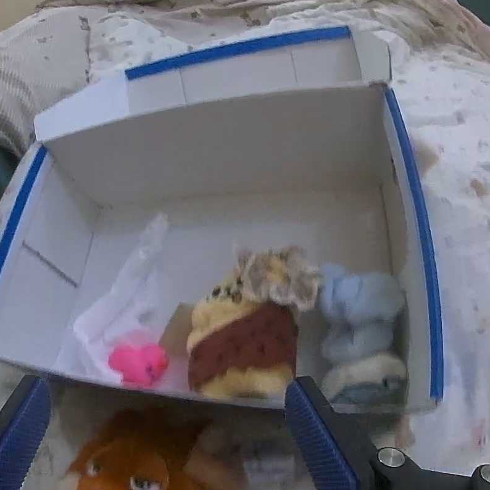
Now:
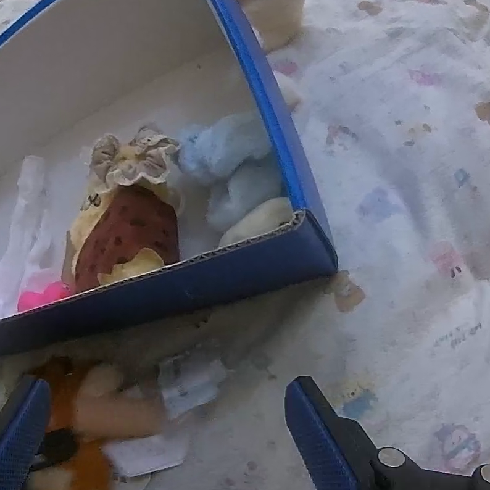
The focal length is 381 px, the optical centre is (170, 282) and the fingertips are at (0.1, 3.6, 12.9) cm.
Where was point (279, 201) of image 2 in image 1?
[388, 357]
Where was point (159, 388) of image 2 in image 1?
[241, 458]
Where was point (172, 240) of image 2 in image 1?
[295, 358]
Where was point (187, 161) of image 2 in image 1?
[326, 296]
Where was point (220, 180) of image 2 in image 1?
[347, 324]
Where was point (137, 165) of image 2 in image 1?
[288, 286]
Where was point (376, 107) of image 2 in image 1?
[463, 288]
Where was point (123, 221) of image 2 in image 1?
[268, 333]
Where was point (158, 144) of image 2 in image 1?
[313, 276]
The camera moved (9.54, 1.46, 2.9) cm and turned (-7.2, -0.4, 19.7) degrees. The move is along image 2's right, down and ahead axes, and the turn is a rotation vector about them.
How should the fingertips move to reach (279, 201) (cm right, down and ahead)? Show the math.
Same point in image 1: (388, 357)
Lens distortion: too large to triangulate
Estimated depth ≈ 19.5 cm
Right of the camera ≈ 5.9 cm
Down from the camera ≈ -4.4 cm
From the fingertips = (right, down, depth) - fingertips = (5.9, -4.4, 19.5) - (0.1, 3.6, 12.9) = (5.8, -8.0, 6.6) cm
If I closed now, would that point be between the fingertips? no
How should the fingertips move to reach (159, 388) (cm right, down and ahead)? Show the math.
Same point in image 1: (241, 458)
Lens distortion: too large to triangulate
Estimated depth ≈ 24.3 cm
Right of the camera = (x - centre x) · depth / focal length = (159 - 170) · 24.3 / 381 = -0.7 cm
Down from the camera = (y - centre y) · depth / focal length = (388 - 282) · 24.3 / 381 = 6.8 cm
From the fingertips = (right, down, depth) - fingertips = (-0.7, 6.8, 24.3) - (0.1, 3.6, 12.9) = (-0.8, 3.2, 11.4) cm
If I closed now, would that point be between the fingertips? no
